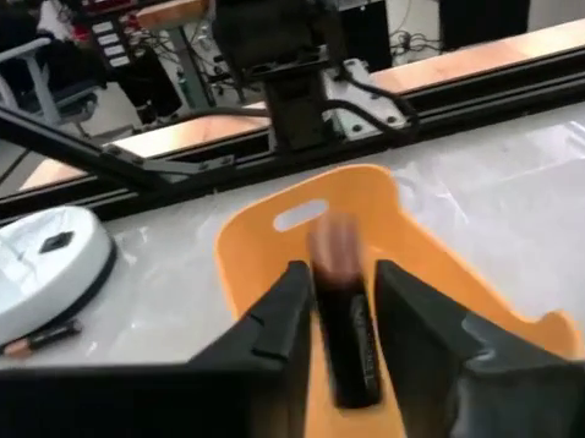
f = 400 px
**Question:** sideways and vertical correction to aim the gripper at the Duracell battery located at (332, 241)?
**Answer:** 0.2 inches to the left, then 0.4 inches up.

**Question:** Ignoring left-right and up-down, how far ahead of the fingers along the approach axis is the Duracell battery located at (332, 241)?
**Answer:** 0.2 inches.

